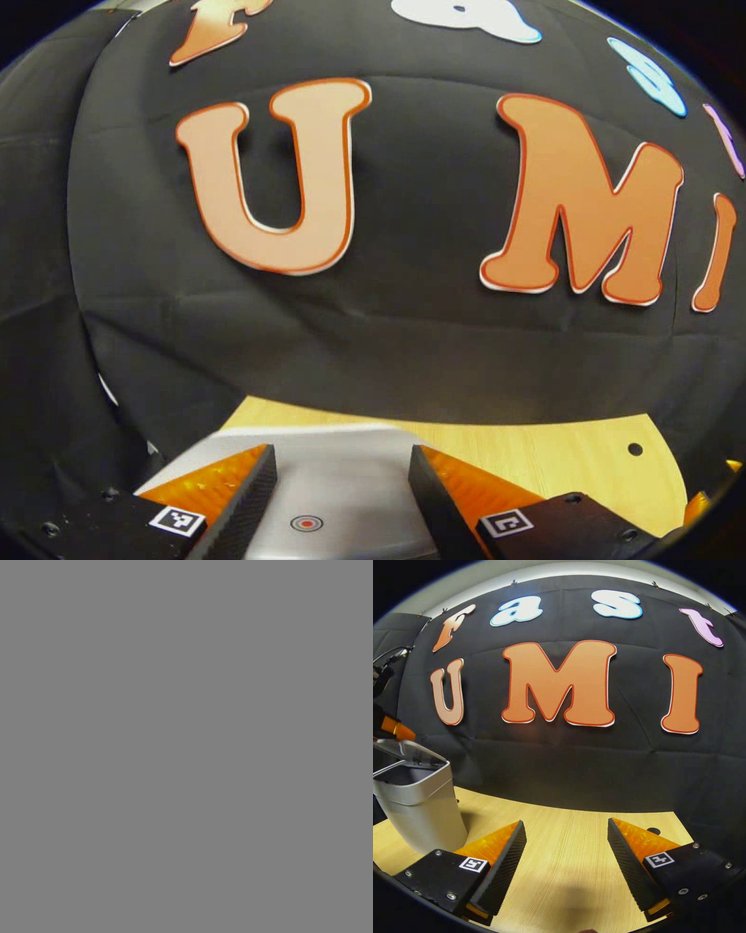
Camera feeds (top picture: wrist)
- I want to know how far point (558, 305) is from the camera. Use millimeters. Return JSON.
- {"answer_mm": 435}
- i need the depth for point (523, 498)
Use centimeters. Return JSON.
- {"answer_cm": 7.2}
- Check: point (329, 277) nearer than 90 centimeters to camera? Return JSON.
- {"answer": true}
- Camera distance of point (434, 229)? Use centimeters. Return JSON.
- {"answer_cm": 41.5}
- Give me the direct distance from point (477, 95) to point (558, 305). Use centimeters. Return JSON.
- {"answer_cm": 38.5}
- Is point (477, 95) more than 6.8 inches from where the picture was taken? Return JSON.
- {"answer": true}
